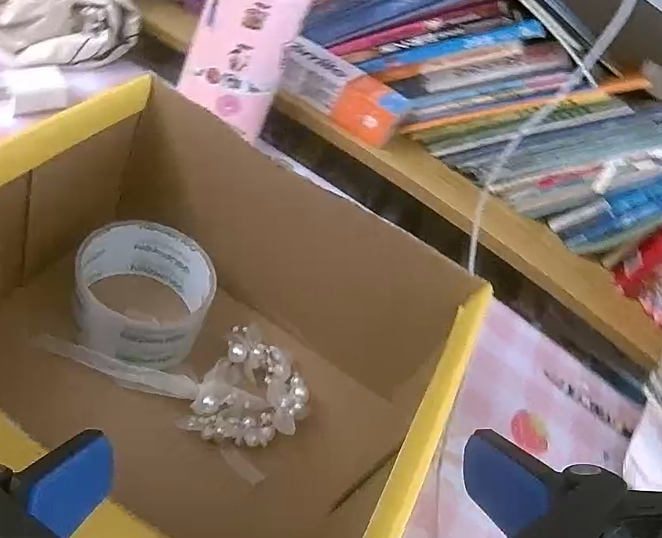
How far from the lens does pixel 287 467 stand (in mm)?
310

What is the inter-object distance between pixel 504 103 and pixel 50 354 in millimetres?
439

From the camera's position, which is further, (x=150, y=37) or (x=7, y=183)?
(x=150, y=37)

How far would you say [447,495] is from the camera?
0.35 meters

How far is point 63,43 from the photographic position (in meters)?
0.49

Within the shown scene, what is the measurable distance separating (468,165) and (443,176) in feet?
0.10

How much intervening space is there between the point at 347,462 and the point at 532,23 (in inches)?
15.66

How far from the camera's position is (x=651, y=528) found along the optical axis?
0.07 meters

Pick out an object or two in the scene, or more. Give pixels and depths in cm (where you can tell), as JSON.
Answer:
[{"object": "beaded pearl ornament", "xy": [248, 395], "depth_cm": 32.1}, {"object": "cardboard box", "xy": [431, 371]}]

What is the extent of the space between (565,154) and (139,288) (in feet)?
1.31

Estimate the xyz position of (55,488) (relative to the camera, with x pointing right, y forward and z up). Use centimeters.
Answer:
(-4.9, 9.1, -3.9)

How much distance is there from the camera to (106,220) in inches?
14.83

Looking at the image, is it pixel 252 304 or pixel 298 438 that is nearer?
pixel 298 438

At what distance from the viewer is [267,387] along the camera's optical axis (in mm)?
331

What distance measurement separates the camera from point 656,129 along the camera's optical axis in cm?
47.3

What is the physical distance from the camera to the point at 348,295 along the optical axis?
0.35 metres

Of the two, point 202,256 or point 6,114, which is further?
point 6,114

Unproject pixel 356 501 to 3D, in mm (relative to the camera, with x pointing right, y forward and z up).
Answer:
(14, 275, -115)
